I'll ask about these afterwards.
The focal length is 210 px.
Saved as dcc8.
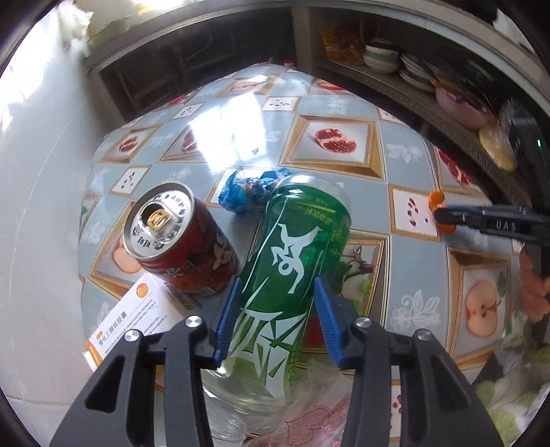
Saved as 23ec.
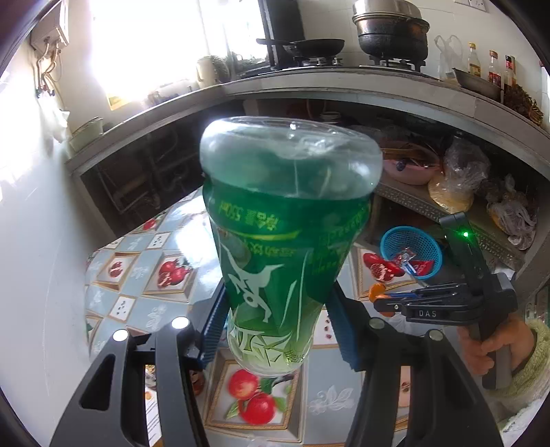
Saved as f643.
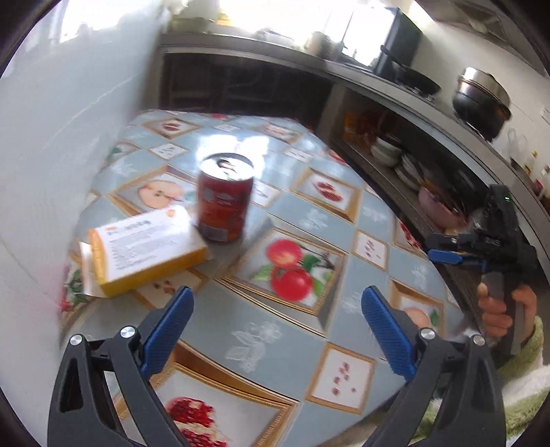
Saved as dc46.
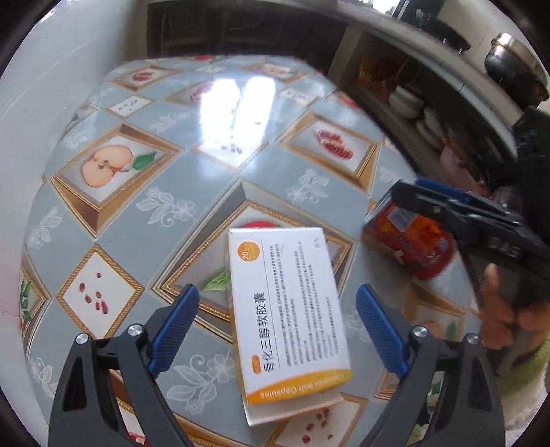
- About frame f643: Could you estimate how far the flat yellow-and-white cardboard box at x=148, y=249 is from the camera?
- about 17.2cm
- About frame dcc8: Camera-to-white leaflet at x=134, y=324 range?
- about 13.8cm
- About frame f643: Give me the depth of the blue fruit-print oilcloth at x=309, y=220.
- about 31.7cm
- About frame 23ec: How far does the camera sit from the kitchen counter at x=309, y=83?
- about 57.4cm
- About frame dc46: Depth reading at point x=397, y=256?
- about 19.2cm
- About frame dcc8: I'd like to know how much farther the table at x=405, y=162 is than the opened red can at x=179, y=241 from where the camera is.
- about 12.0cm
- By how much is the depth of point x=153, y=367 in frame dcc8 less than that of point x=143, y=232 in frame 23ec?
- 47.6cm
